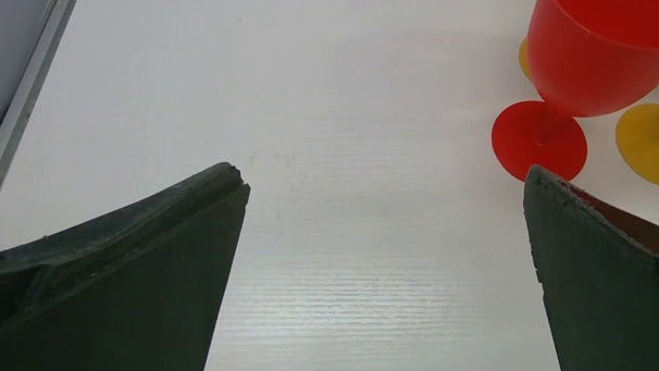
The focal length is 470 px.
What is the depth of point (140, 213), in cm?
10.0
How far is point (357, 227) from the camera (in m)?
0.33
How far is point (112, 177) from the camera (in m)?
0.34
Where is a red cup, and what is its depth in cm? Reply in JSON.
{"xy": [625, 14], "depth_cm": 27.1}
